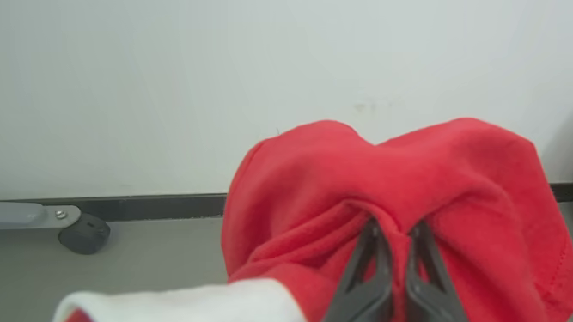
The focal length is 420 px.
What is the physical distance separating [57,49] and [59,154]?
16.5 centimetres

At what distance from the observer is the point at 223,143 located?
67.0 cm

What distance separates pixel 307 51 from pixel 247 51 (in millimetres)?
76

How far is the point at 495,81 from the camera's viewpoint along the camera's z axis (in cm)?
58.6

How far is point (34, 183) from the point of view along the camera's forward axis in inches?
28.42

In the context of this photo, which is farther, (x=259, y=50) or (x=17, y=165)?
(x=17, y=165)

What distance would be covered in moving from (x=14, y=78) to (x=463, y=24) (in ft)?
1.895

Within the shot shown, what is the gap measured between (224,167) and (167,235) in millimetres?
149

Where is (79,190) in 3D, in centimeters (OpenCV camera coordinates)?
(-31.1, 4.8, 72.9)

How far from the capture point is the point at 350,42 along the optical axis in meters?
0.568

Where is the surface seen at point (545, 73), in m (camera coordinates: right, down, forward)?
(0.382, -0.138, 0.571)

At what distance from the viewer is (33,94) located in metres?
0.631

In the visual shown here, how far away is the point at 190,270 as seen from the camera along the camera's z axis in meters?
0.666

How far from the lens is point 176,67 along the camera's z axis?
601 millimetres

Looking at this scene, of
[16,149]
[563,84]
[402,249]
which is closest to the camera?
[402,249]

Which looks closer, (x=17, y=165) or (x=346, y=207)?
(x=346, y=207)

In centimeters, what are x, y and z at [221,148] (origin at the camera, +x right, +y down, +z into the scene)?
(-9.3, -1.6, 67.6)

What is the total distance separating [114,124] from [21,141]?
132 millimetres

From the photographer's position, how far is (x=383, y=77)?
1.949ft

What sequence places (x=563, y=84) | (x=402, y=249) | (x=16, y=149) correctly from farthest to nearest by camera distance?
(x=16, y=149) > (x=563, y=84) > (x=402, y=249)

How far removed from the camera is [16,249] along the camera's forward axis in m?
0.726

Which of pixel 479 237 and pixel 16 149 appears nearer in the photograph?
pixel 479 237

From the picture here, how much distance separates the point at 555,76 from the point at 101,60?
2.049 ft
